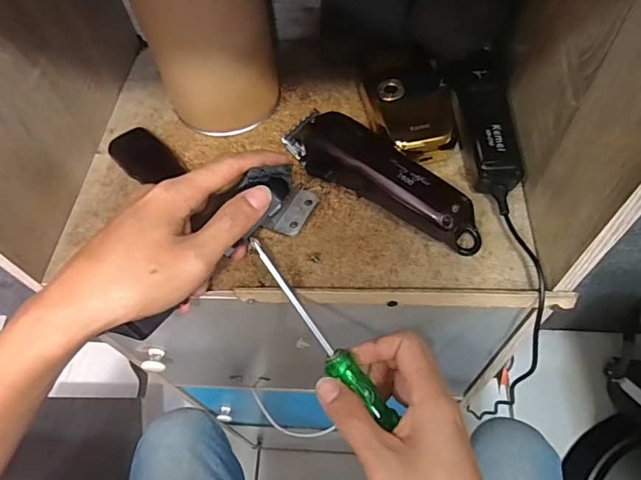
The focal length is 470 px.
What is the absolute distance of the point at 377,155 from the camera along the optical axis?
351 mm

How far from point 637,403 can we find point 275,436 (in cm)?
78.4

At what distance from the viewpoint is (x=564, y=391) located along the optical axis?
1.102 m

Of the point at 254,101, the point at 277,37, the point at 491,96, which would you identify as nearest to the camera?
the point at 491,96

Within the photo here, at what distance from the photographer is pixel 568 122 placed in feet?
0.966

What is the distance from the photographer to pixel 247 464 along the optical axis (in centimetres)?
108.9

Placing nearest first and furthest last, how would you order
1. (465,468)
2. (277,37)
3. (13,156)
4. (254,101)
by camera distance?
(465,468), (13,156), (254,101), (277,37)

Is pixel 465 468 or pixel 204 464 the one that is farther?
pixel 204 464

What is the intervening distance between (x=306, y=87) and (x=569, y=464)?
1.027 metres

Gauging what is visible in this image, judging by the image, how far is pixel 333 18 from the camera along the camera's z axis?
0.430m

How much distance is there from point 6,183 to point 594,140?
1.249 feet

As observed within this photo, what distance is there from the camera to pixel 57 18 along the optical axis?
37.3 centimetres

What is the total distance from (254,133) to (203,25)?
0.370ft

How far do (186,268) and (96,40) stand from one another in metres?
0.276

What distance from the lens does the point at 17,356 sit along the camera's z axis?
254 mm

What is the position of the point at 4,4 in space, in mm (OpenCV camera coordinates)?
(-218, -163, 322)

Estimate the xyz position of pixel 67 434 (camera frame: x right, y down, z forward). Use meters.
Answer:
(-0.529, 0.407, 0.972)

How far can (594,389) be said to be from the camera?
1105 mm

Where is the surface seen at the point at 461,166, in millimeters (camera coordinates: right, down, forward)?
(119, -62, 392)

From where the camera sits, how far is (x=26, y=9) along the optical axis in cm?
34.1

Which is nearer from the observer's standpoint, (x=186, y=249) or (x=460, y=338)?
(x=186, y=249)

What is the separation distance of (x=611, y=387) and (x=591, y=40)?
3.453 feet

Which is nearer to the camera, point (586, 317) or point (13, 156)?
point (13, 156)
